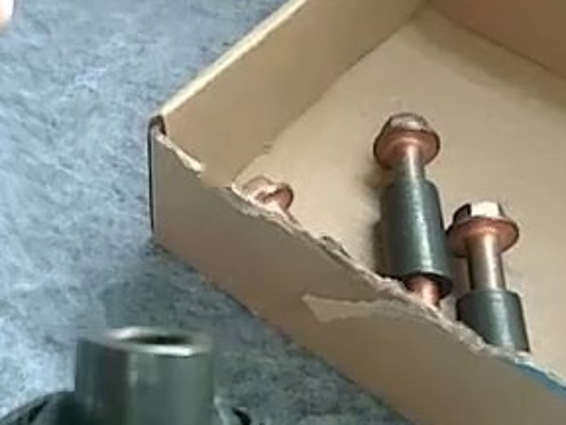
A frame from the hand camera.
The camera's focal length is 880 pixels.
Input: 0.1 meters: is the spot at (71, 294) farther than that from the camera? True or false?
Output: true
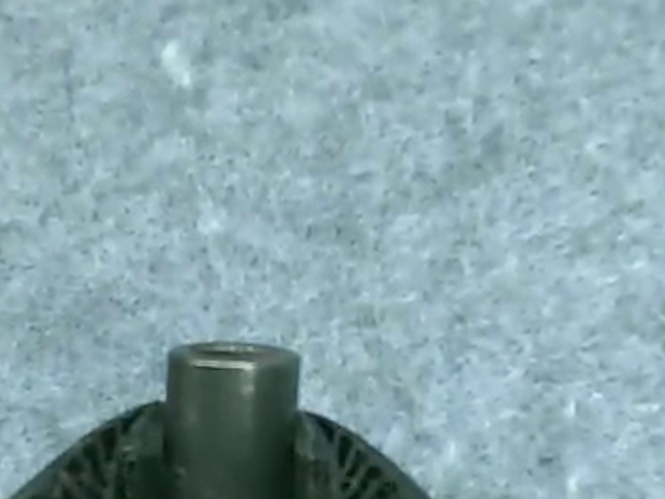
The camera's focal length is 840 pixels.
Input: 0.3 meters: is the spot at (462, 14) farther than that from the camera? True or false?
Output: false
